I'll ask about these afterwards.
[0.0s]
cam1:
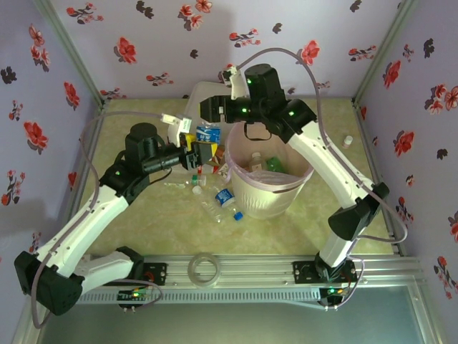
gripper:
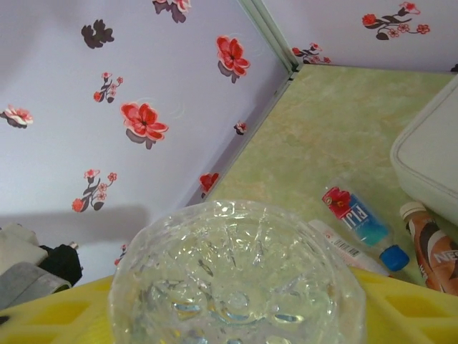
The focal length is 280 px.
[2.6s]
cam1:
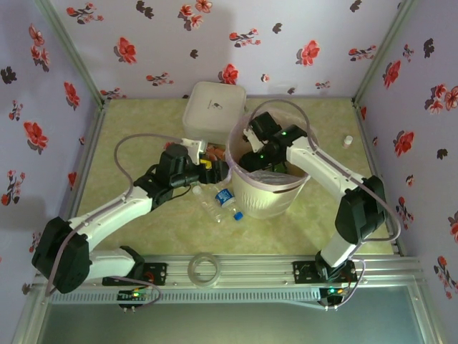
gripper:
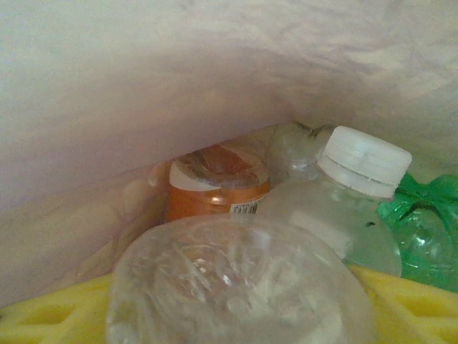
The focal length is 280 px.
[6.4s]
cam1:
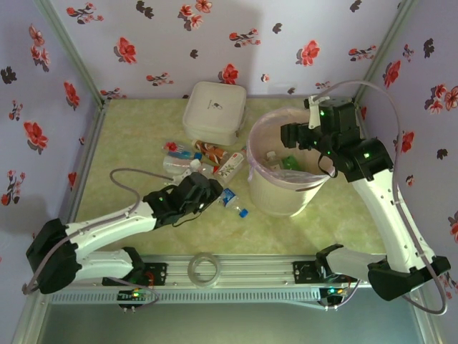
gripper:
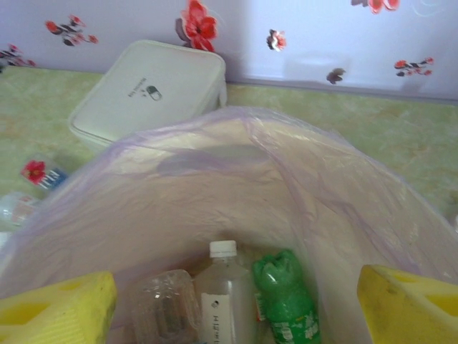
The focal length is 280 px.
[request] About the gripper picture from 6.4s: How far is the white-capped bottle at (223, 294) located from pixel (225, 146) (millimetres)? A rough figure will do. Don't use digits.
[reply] One hundred seventy millimetres.
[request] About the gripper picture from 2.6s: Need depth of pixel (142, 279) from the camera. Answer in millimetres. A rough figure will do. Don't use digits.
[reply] Sixty-eight millimetres.
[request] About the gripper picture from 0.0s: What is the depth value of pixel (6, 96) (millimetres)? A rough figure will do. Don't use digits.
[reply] Four hundred eighty millimetres.
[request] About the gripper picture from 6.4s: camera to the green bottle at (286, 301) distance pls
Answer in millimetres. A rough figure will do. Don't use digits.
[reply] Three hundred twenty-six millimetres.
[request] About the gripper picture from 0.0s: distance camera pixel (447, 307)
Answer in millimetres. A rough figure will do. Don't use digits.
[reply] Sixty-four millimetres.
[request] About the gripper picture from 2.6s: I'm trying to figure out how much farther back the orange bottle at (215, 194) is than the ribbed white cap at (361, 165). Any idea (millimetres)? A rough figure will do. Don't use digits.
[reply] Forty-four millimetres.
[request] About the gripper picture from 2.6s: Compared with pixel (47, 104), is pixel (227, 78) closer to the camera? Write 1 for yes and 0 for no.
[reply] 0
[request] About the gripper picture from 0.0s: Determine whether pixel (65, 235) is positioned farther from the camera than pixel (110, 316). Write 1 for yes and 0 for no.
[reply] 1
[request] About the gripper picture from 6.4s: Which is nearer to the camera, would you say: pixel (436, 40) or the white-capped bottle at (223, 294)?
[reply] The white-capped bottle at (223, 294).
